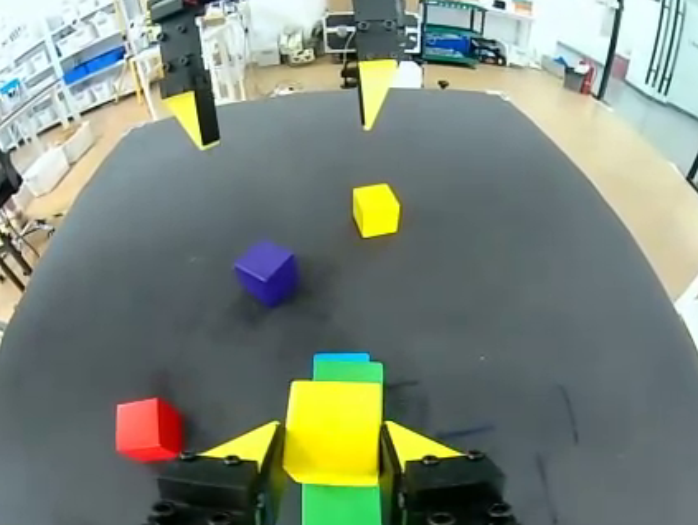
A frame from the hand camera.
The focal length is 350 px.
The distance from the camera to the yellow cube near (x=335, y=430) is 3.9 inches.
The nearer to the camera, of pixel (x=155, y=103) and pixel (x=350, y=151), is pixel (x=350, y=151).
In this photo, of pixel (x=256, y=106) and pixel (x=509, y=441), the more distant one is pixel (x=256, y=106).
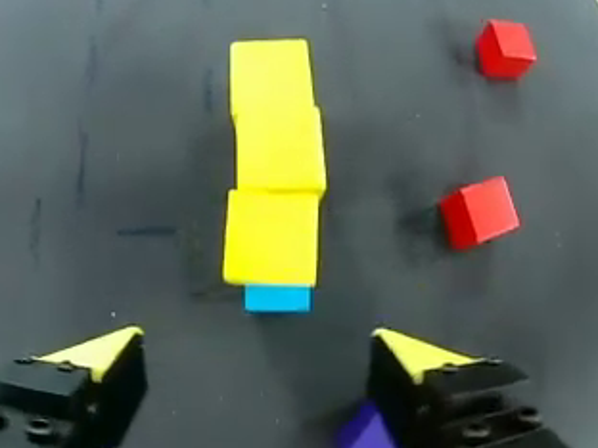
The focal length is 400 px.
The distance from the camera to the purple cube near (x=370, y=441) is 6.9 inches.
